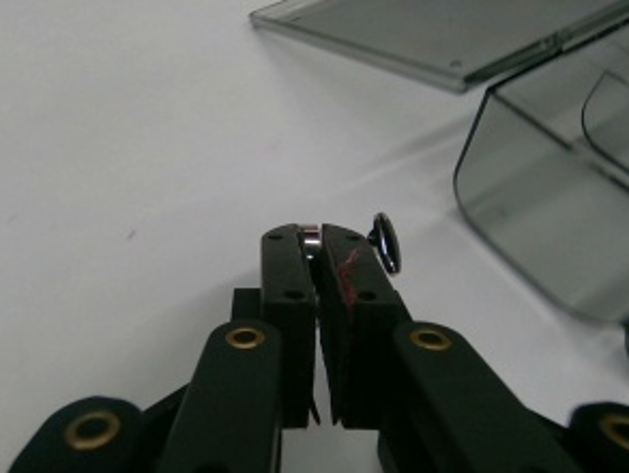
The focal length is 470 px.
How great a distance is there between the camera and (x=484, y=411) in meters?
0.06

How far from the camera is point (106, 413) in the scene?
5.8 centimetres

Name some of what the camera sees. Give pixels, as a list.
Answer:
- small silver cufflink (387, 239)

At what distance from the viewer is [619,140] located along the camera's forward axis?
0.578 feet

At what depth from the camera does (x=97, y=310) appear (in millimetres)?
130

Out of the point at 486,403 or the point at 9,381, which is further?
the point at 9,381

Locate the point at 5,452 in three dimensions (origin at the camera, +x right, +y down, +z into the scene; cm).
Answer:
(-7.7, 5.4, 10.7)

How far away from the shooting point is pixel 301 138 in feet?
0.57

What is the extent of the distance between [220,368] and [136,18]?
0.21 meters

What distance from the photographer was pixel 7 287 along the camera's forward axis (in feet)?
0.43

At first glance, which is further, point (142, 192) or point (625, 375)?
point (142, 192)

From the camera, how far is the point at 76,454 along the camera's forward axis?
0.05 meters

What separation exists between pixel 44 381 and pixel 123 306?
28 mm

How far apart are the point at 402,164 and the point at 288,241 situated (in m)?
0.08

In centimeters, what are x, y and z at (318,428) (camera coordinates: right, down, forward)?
(0.1, 4.8, 11.6)

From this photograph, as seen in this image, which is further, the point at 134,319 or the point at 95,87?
the point at 95,87

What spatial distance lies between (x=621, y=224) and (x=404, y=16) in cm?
12.9

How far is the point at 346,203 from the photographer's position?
157mm
